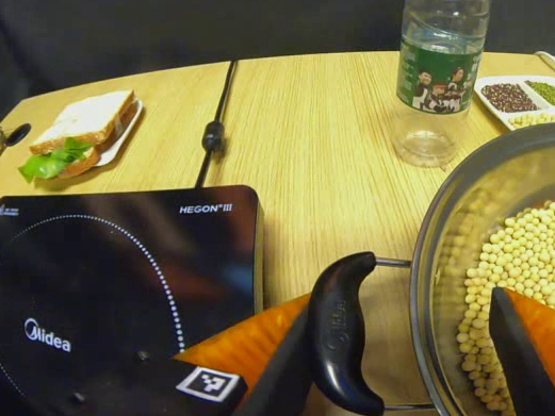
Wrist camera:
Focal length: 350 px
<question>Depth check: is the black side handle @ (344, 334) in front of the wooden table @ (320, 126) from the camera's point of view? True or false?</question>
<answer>true</answer>
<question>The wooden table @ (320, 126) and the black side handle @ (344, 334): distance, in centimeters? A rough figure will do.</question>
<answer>27 centimeters</answer>
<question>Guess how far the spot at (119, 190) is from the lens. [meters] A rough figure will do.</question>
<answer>0.32 meters</answer>
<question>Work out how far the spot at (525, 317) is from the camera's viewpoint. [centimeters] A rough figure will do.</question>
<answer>10 centimeters</answer>
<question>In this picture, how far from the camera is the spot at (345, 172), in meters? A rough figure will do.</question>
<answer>0.29 meters</answer>
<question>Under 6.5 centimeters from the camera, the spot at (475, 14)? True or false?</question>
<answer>false</answer>
